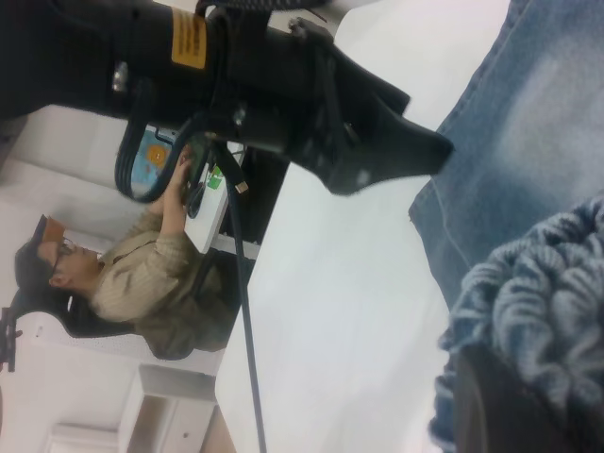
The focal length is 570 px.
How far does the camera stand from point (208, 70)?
0.929 ft

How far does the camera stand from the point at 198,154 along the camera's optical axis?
2094 mm

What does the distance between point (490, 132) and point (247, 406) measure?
0.469 metres

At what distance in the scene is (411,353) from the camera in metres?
0.474

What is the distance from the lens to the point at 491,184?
0.437 metres

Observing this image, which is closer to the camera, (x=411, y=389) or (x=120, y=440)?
(x=411, y=389)

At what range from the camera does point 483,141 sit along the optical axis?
1.541ft

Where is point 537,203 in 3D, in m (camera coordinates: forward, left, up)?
(0.388, -0.161, 0.019)

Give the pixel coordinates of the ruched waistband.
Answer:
(528, 302)

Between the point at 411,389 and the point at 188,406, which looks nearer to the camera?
the point at 411,389

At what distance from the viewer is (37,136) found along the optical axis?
283.7cm

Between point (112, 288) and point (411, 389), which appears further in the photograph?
point (112, 288)

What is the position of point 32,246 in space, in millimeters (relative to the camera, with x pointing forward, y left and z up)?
(2090, 954, -54)

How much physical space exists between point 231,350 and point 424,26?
517 mm

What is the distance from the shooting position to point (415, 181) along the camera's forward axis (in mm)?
540

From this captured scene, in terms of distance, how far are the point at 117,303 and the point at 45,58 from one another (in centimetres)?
183.8

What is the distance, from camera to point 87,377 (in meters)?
3.125

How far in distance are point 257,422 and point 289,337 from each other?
10.7cm
